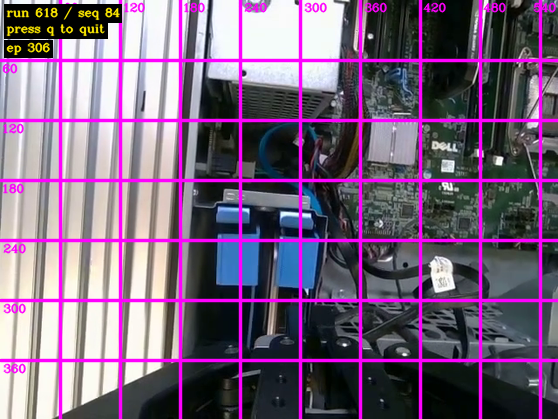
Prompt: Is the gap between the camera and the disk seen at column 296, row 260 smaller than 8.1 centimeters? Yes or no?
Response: No

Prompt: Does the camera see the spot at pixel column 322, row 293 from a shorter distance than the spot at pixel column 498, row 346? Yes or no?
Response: No

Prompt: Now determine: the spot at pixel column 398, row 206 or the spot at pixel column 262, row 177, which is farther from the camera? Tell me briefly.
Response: Farther: the spot at pixel column 398, row 206

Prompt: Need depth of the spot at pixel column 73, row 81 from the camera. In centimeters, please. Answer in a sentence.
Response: The spot at pixel column 73, row 81 sits about 31.0 centimeters away.

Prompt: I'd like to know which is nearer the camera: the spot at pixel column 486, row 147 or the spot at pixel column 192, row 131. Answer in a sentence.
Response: The spot at pixel column 192, row 131 is closer.

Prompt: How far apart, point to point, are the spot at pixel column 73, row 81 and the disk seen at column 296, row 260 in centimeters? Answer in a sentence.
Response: It's about 27.7 centimeters.

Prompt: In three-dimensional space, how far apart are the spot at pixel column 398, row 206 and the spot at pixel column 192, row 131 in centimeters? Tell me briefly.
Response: roughly 22.4 centimeters

